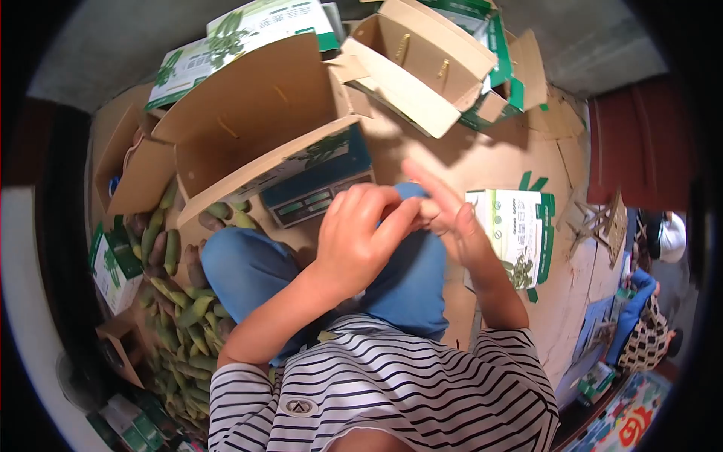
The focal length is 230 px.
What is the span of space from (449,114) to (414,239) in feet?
1.246

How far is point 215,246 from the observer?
321mm

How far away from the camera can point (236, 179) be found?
32.6cm

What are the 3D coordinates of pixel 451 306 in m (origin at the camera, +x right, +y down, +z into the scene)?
(0.408, 0.309, 0.854)

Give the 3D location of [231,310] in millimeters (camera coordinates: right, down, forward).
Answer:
(-211, 139, 351)

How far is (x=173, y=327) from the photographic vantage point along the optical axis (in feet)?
2.396

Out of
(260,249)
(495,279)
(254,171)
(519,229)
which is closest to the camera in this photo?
(495,279)

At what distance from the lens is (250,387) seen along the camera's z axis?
0.739ft

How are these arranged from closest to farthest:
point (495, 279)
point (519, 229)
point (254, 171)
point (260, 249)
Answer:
point (495, 279)
point (254, 171)
point (260, 249)
point (519, 229)

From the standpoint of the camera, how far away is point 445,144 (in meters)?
0.722

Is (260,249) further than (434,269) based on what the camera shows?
Yes

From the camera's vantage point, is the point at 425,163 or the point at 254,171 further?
the point at 425,163

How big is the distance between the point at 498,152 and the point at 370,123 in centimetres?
51.2

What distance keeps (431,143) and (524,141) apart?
47.4 centimetres

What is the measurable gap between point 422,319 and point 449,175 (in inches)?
21.83

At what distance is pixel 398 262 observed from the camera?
32.4 centimetres

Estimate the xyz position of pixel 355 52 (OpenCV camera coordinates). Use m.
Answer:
(0.007, -0.443, 0.449)

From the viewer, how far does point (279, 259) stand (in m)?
0.416

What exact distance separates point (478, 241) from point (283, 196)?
1.856ft

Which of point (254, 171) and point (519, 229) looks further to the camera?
point (519, 229)

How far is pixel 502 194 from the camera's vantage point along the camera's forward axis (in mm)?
616

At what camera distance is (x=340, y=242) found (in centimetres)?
20.2

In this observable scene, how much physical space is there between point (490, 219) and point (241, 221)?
2.628 ft
